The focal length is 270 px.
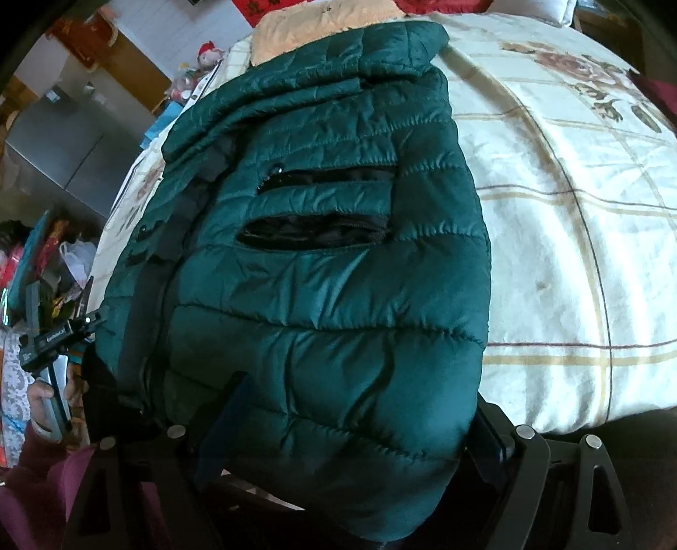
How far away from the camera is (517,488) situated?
0.128ft

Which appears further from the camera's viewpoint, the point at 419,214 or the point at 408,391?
the point at 419,214

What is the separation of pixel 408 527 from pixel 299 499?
51 millimetres

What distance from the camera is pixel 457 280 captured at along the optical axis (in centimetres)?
10.1

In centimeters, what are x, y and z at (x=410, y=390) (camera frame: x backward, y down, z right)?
(-8.7, 4.1, 2.5)

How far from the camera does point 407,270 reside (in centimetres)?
11.3

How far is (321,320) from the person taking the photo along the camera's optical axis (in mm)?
121

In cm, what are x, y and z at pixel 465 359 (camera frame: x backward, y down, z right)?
(-8.6, 3.0, 4.6)

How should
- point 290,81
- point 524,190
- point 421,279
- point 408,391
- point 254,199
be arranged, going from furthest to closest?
1. point 290,81
2. point 254,199
3. point 524,190
4. point 421,279
5. point 408,391

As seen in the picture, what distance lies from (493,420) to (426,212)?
0.312 feet

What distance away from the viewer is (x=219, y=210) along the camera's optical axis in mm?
203

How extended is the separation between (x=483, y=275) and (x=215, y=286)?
15.3 centimetres

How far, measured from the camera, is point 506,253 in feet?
0.407

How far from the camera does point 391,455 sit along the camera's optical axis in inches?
3.16

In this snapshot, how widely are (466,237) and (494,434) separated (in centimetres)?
8.0

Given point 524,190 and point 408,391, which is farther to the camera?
point 524,190

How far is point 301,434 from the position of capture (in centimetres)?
10.0

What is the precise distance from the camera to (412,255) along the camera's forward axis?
4.56 inches

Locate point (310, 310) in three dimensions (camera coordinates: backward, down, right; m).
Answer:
(-0.126, 0.017, -0.013)

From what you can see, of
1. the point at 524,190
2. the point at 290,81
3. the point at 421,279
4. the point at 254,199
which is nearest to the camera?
the point at 421,279

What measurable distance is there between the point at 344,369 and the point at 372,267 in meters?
0.047

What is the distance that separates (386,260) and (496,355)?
7.0 cm
